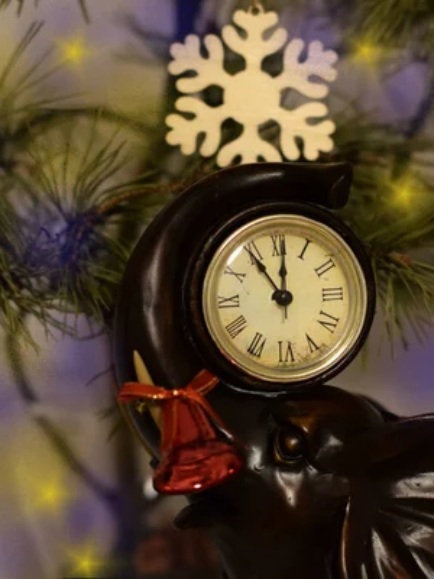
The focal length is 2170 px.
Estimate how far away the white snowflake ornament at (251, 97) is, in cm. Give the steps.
Opposite edges: (168, 72), (337, 72)
True span: about 4.1 cm
Span in pixels = 337 - 168 = 169 px
Depth = focal length * true span / span in pixels = 2170 * 4.1 / 169 = 52.6 cm
